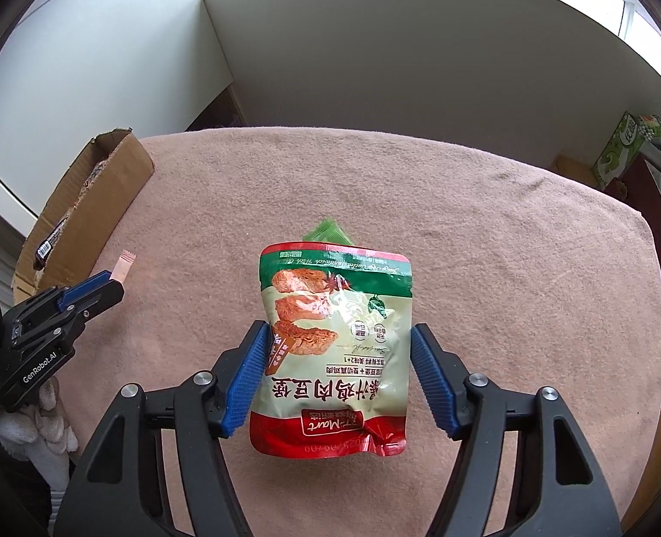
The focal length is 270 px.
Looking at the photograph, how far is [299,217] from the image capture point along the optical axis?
192 millimetres

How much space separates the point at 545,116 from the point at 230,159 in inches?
28.41

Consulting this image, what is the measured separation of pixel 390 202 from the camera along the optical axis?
18.6cm

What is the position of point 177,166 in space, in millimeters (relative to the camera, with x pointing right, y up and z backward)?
(-172, 112, -246)

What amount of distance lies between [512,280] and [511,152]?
2.162 feet

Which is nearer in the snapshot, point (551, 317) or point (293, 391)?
point (293, 391)

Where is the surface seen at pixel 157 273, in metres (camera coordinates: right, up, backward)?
(-0.147, -0.006, -0.191)

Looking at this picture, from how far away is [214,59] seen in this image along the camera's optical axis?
1.650 ft

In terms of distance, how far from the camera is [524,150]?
540mm

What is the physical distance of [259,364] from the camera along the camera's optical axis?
10.0 cm

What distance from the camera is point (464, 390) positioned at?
7.1 cm

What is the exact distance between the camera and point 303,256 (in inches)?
4.81

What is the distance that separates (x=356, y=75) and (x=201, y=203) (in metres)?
0.55

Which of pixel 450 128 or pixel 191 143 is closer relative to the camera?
pixel 191 143

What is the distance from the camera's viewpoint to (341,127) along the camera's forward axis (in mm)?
699

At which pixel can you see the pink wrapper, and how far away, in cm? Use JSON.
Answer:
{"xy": [123, 266], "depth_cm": 16.7}

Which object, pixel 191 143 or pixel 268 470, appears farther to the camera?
pixel 191 143
